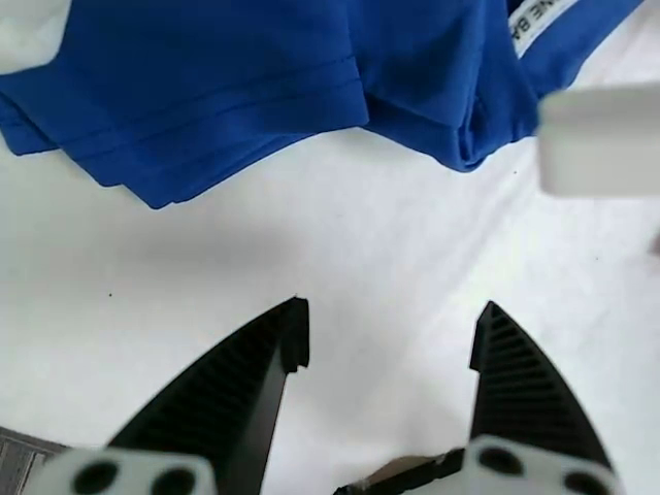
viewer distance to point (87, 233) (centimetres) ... 17.7
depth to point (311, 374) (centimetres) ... 20.6
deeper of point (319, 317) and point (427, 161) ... point (319, 317)
